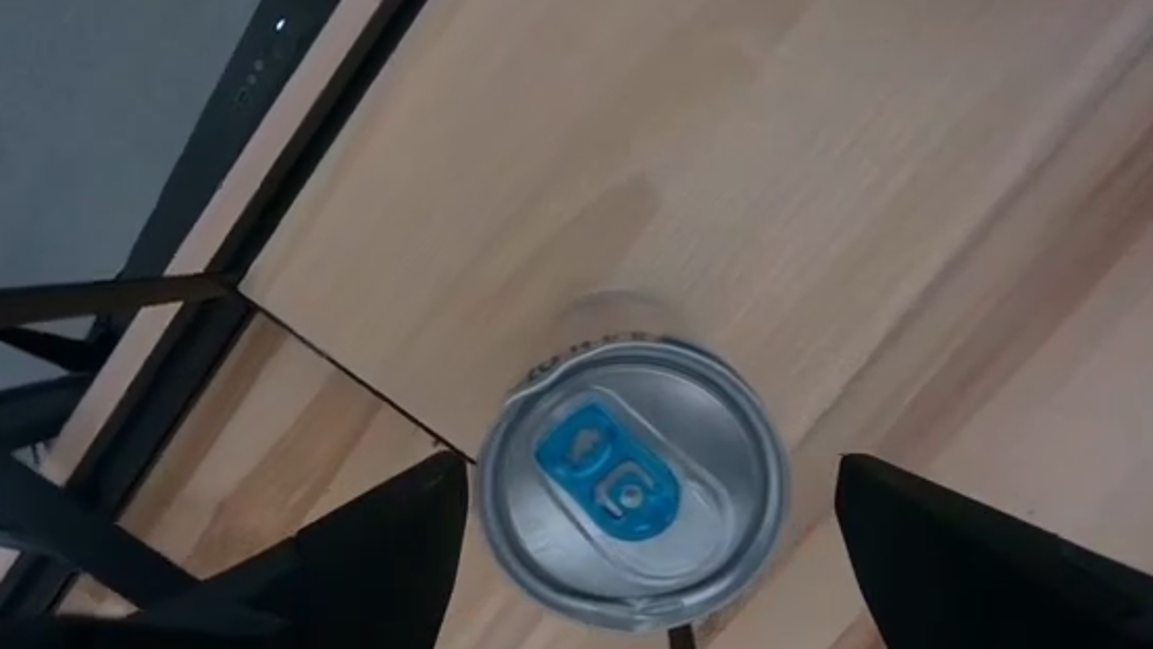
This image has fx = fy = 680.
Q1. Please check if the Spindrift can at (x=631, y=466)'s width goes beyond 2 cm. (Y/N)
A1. Y

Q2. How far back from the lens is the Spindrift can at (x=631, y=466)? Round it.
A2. 12 cm

